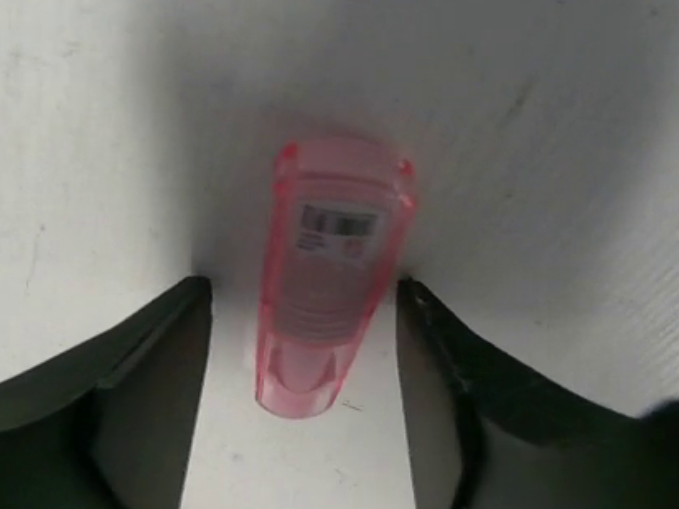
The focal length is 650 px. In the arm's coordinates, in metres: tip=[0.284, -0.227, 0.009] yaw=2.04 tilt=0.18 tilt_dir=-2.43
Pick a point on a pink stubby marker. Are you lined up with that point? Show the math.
Pink stubby marker: pixel (328, 272)
Where the gripper would land: (300, 293)
Error right in the picture ≈ 0.008 m
Error up in the picture ≈ 0.017 m
Picture right, in the arm's axes = (cos(yaw), sin(yaw)) = (cos(2.04), sin(2.04)) = (-0.452, 0.892)
Picture up, in the arm's axes = (-sin(yaw), cos(yaw)) = (-0.892, -0.452)
Move = error right · picture right + error up · picture up = 0.008 · (-0.452, 0.892) + 0.017 · (-0.892, -0.452) = (-0.019, -0.001) m
New position = tip + move = (0.284, -0.227) + (-0.019, -0.001) = (0.265, -0.228) m
Distance to move = √((-0.019)² + (-0.001)²) = 0.019 m
Lined up (within 0.02 m)? 0.019 < 0.02, so yes
